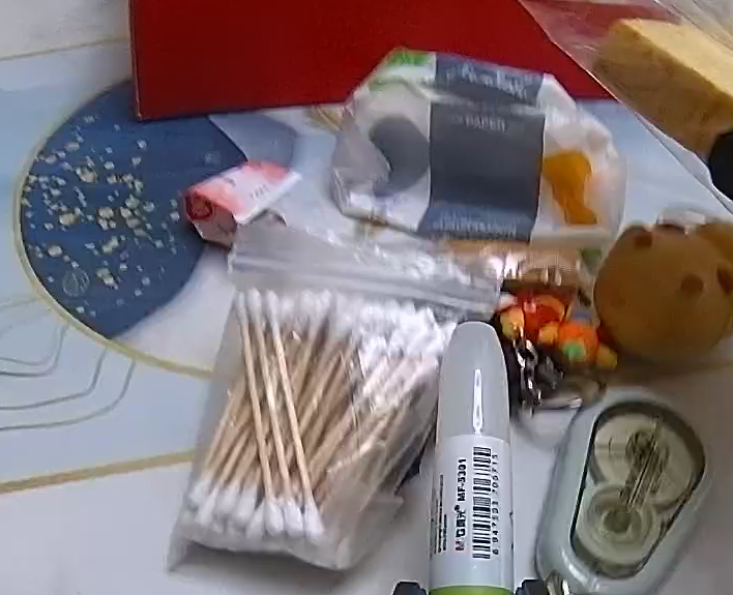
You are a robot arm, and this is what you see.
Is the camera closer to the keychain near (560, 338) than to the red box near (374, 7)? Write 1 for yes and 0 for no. 1
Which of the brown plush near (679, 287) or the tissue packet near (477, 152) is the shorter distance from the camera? The brown plush
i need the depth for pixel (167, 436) 0.23 m
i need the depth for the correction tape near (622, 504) 0.21 m
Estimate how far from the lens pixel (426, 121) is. 0.31 m
